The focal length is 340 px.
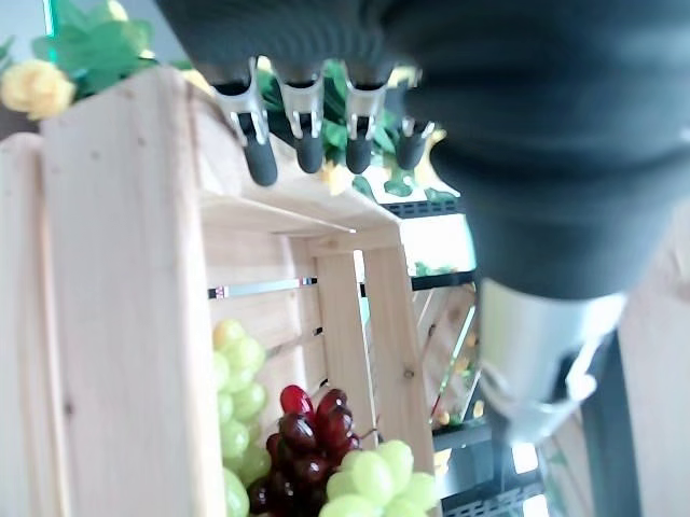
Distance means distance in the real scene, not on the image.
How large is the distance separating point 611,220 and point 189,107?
9.8cm

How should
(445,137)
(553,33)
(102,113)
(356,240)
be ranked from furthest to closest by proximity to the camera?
1. (356,240)
2. (102,113)
3. (445,137)
4. (553,33)

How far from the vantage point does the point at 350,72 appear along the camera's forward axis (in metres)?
0.105

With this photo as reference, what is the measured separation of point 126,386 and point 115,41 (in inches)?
5.94

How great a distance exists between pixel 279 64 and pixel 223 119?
0.024 meters

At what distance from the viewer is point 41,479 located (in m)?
0.100

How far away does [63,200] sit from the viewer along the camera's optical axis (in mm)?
100

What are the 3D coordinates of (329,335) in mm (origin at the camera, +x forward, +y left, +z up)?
(427, 29, -73)

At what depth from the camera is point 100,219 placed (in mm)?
93

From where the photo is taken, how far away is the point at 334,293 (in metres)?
0.424

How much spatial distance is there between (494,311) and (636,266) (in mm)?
30

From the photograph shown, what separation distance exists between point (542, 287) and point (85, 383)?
12.0 centimetres

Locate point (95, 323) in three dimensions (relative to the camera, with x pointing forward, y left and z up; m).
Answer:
(0.093, 0.071, -0.013)

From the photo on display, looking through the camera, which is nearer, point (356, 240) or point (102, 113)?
point (102, 113)

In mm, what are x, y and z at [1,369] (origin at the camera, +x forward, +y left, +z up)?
(105, 110, -29)

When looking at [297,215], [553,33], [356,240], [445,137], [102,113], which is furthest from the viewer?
[356,240]

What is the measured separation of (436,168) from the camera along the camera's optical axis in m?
0.069

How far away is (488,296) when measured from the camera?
83 millimetres

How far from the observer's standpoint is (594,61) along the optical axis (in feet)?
0.138

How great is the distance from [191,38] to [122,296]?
6.4 cm

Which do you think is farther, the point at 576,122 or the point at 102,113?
the point at 102,113

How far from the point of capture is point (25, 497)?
0.337 ft

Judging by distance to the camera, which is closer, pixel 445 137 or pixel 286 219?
pixel 445 137
